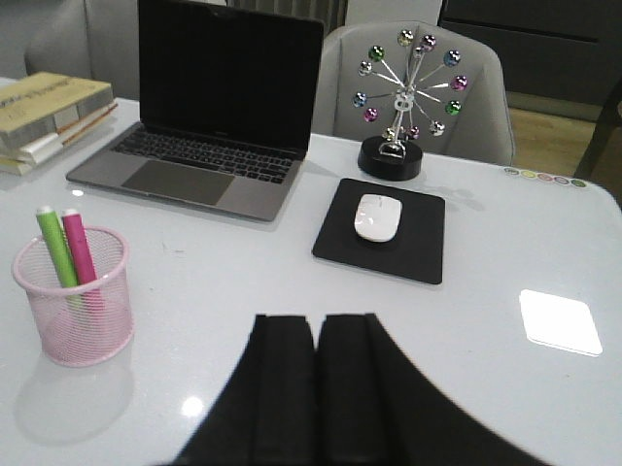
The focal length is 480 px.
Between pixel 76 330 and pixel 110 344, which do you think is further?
pixel 110 344

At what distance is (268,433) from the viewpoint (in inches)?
3.02

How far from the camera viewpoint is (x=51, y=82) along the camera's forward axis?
797 mm

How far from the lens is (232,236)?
0.615m

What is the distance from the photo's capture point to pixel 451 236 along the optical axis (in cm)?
66.3

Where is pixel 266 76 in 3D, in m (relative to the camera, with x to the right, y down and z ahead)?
(-0.066, -0.232, 0.764)

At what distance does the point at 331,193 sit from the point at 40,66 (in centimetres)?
80.4

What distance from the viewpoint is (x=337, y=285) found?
1.838 ft

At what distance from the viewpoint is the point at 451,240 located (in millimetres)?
656

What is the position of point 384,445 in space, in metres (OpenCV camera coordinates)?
(0.012, 0.036, 0.077)

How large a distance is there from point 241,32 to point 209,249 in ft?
1.187

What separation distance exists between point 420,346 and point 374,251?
150 millimetres

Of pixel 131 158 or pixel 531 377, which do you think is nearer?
pixel 531 377

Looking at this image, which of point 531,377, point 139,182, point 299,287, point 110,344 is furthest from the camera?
point 139,182

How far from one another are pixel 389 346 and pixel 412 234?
0.568 meters

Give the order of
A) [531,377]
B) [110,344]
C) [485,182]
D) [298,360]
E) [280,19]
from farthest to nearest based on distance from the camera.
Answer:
[485,182]
[280,19]
[531,377]
[110,344]
[298,360]

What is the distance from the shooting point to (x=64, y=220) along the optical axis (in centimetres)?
43.0

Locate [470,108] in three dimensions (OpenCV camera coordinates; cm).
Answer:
(31.9, -22.3, 94.2)

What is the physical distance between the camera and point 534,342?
0.519m

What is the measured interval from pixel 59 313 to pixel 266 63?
50.4cm

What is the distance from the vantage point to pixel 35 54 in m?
1.083

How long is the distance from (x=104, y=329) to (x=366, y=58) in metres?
0.781

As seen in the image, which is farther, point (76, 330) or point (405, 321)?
point (405, 321)
